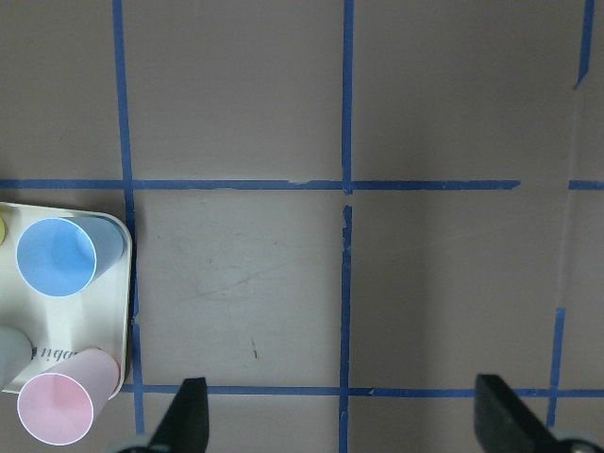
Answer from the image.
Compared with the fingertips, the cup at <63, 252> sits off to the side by 27.0 centimetres to the left.
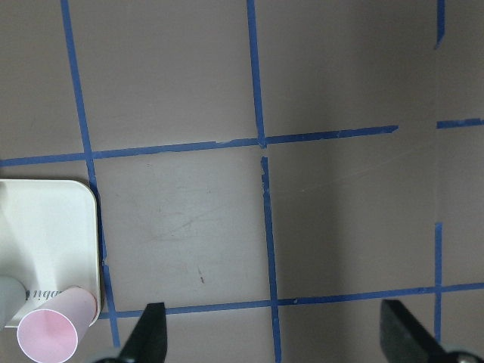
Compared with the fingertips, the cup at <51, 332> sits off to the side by 26.5 centimetres to the left.
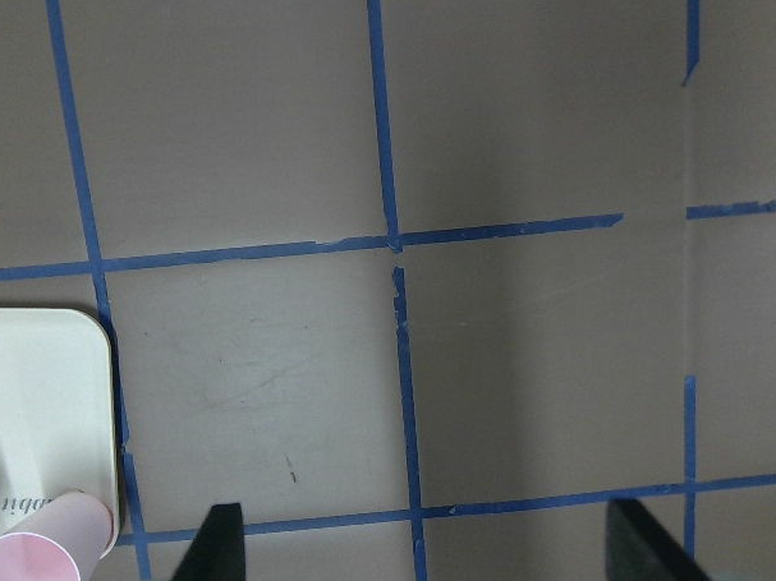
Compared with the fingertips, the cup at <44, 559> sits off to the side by 26.8 centimetres to the left.
